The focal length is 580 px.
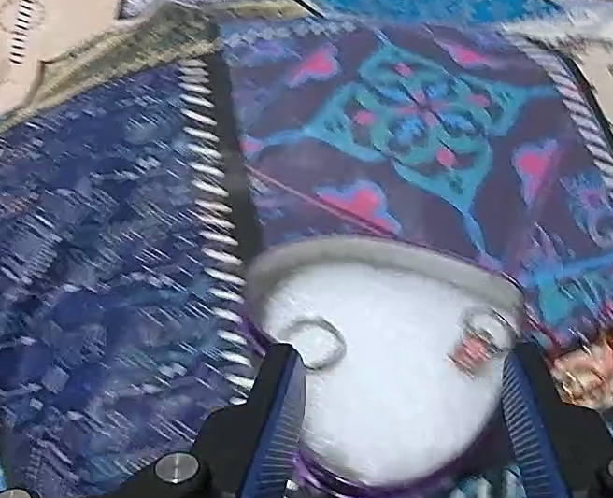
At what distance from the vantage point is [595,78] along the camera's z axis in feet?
0.992

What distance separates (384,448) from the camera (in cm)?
17.2

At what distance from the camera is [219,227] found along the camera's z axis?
0.261 meters

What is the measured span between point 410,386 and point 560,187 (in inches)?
5.73

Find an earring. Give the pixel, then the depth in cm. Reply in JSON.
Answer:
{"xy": [477, 348], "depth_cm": 19.2}

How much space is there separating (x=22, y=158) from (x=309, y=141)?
0.160 metres

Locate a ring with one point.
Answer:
[316, 340]

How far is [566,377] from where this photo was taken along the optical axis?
20.8 centimetres

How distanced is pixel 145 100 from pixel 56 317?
4.91 inches

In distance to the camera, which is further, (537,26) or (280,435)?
(537,26)

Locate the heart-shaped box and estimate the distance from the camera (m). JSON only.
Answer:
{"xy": [395, 362], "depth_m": 0.193}

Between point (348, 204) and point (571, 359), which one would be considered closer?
point (571, 359)

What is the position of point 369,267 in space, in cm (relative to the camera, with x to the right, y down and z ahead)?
(2.4, 0.7, 21.8)

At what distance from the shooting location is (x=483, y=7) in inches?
20.29

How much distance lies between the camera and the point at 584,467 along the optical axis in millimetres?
74

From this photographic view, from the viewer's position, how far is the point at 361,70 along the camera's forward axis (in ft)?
0.987

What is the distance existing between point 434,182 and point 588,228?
0.081m

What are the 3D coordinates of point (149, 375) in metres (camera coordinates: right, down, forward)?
(-0.062, 0.049, 0.217)

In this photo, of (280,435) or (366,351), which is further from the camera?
(366,351)

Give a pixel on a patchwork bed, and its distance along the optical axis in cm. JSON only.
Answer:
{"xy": [106, 287], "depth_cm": 24.3}

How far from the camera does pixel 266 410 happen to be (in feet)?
0.324
